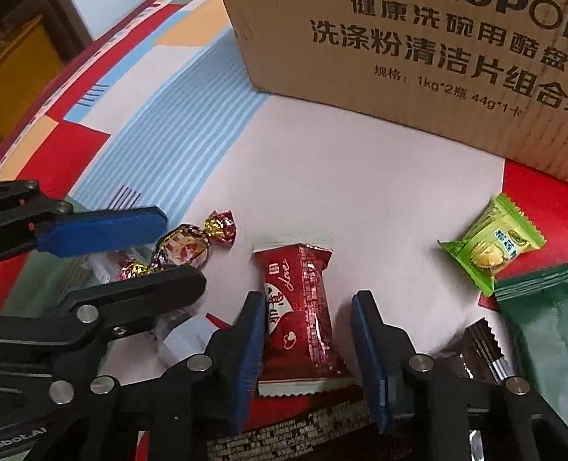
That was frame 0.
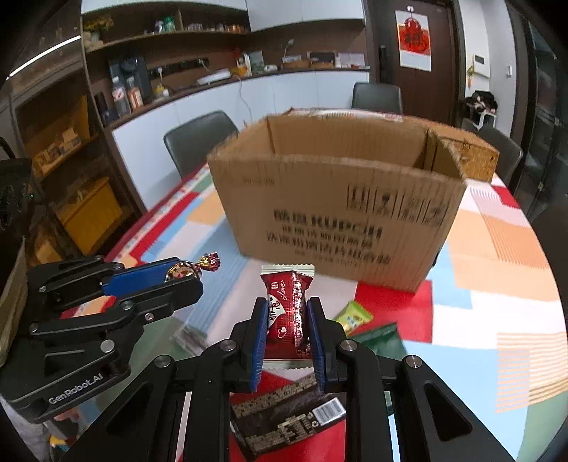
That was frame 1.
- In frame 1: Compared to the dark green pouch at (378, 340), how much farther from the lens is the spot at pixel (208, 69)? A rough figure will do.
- 120 cm, approximately.
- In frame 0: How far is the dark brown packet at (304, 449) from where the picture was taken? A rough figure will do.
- Close to 9 cm.
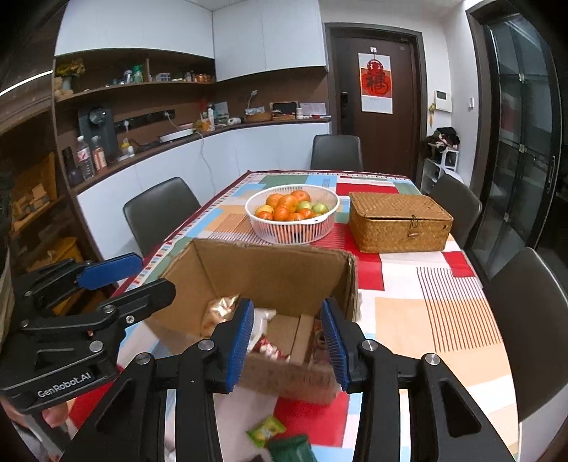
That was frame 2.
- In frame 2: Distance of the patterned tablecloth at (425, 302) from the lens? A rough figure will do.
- That's 35 cm.
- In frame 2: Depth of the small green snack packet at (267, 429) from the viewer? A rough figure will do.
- Approximately 20 cm.
